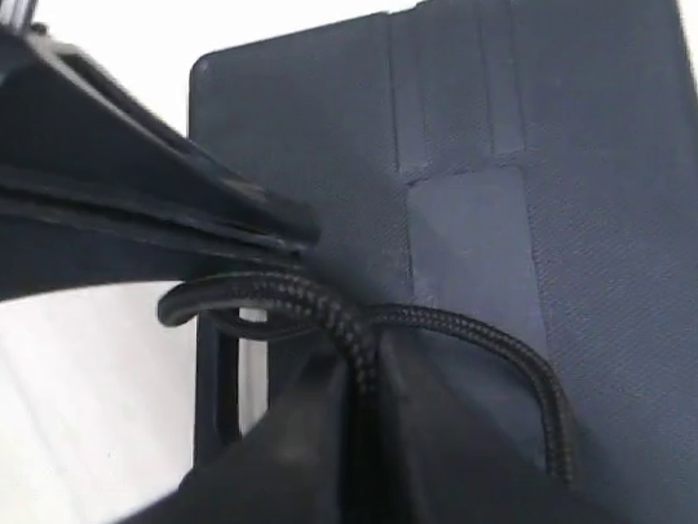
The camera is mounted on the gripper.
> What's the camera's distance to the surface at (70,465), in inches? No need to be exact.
13 inches.
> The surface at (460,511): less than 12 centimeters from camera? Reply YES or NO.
YES.
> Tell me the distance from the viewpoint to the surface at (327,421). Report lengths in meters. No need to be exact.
0.08 meters.
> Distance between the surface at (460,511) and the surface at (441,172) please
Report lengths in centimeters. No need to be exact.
18 centimeters.
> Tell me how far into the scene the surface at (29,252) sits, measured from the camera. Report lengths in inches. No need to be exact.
5 inches.
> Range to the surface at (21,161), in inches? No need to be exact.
5 inches.
